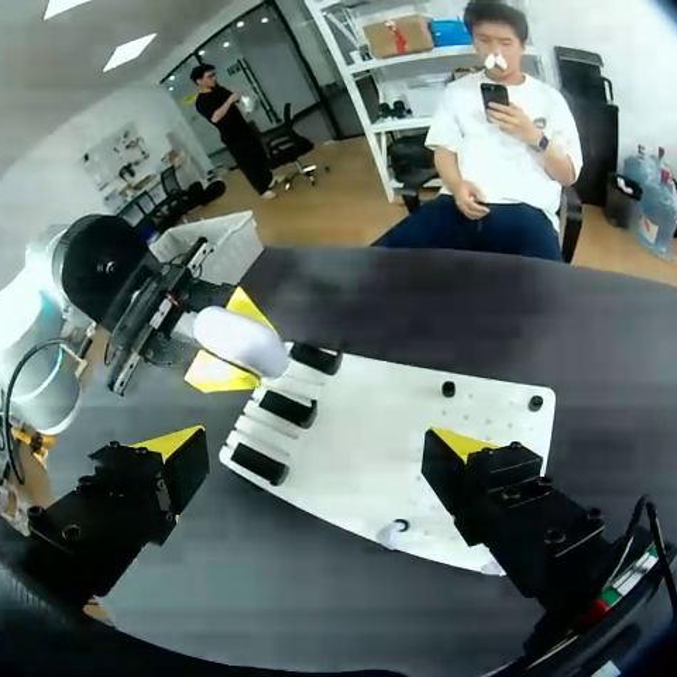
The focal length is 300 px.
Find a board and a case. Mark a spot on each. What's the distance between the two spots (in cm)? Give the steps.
Board: pixel (356, 429), depth ~ 25.5 cm
Case: pixel (239, 343), depth ~ 14.5 cm
Gap in the image plane ~ 10.9 cm
Depth gap = 25.5 - 14.5 = 11.0 cm
Total distance = sqrt(gap in the image plane**2 + depth gap**2) = sqrt(10.9**2 + 11.0**2) = 15.5 cm
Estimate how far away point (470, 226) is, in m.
0.711
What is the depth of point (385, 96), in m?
1.554
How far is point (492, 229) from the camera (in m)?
0.672
